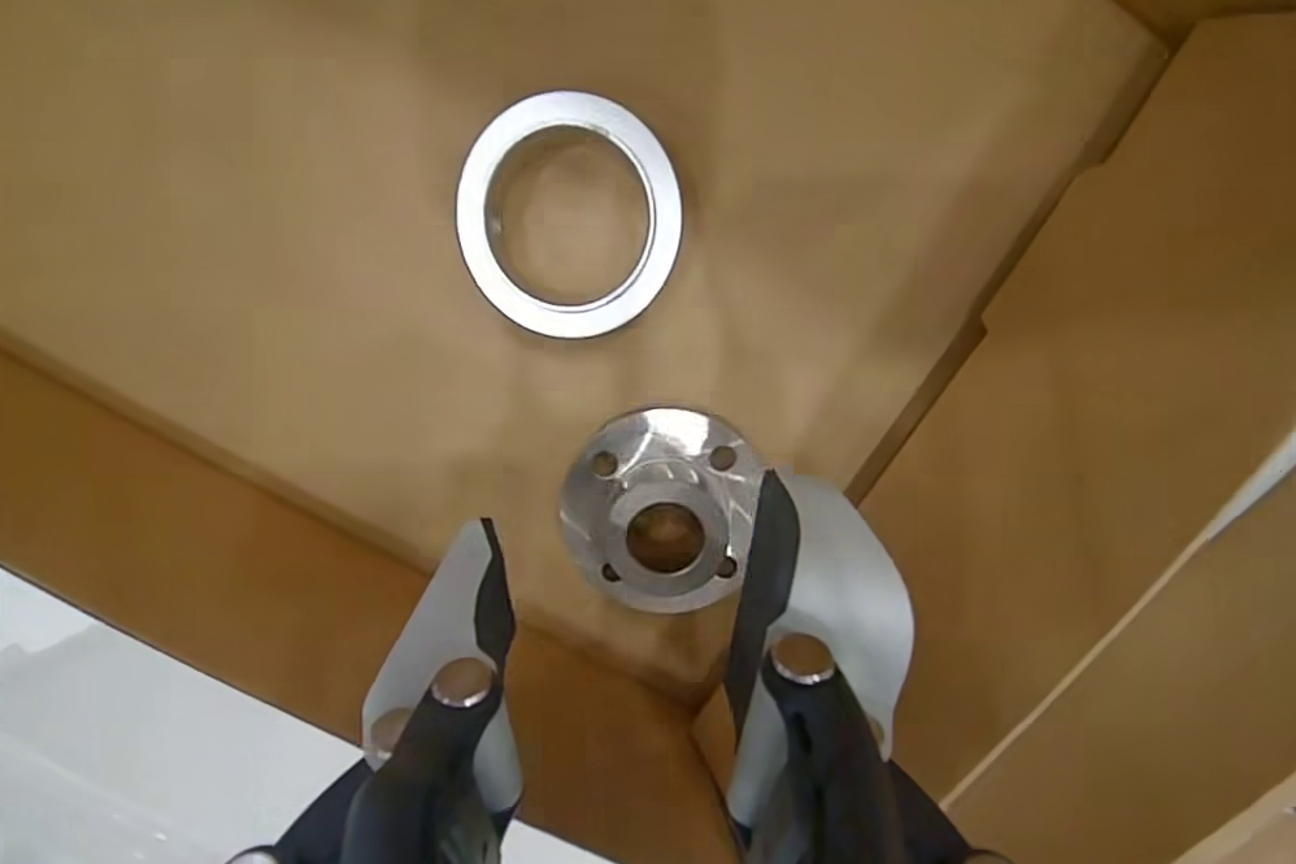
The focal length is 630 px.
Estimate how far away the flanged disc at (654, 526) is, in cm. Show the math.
Actual size ~ 5.8 cm
Edge pixels: (639, 608), (676, 409)
Size in pixels = sqrt((676 - 639)**2 + (608 - 409)**2) = 202 px
Distance = focal length * actual size / size in pixels = 630 * 5.8 / 202 = 18.1 cm
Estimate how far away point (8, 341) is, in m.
0.167
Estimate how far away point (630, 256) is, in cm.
16.0
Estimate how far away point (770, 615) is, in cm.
9.9
